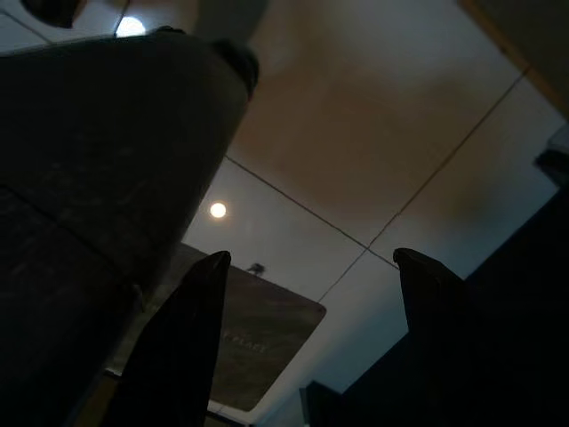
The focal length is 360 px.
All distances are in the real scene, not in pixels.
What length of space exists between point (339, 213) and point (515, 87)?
35.8 cm

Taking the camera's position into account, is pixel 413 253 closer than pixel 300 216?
Yes

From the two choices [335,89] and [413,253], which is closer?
[413,253]

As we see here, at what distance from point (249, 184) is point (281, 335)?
1.158 feet

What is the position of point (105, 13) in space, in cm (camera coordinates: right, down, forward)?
(-26.7, -27.3, 52.5)

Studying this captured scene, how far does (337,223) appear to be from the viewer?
67.1 centimetres

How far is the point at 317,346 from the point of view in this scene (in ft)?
2.581

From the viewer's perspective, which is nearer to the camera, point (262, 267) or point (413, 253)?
point (413, 253)

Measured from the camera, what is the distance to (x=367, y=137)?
0.609 metres

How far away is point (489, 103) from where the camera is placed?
0.601 metres

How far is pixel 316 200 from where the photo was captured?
649 millimetres

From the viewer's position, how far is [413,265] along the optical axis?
0.104 metres

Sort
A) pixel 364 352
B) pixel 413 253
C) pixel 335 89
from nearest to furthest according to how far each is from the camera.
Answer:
1. pixel 413 253
2. pixel 335 89
3. pixel 364 352

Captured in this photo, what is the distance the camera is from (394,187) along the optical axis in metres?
0.653

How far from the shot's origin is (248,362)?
0.786m

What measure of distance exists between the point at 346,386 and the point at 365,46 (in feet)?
2.429

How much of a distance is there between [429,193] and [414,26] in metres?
0.290

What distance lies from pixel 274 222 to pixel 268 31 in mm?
318

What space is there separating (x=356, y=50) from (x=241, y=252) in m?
0.400

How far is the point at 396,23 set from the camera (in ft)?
1.761

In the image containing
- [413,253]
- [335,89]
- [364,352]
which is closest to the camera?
[413,253]

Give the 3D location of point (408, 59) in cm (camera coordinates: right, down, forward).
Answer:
(19.0, -22.0, 55.8)

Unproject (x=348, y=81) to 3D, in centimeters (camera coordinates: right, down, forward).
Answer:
(9.8, -18.9, 56.7)
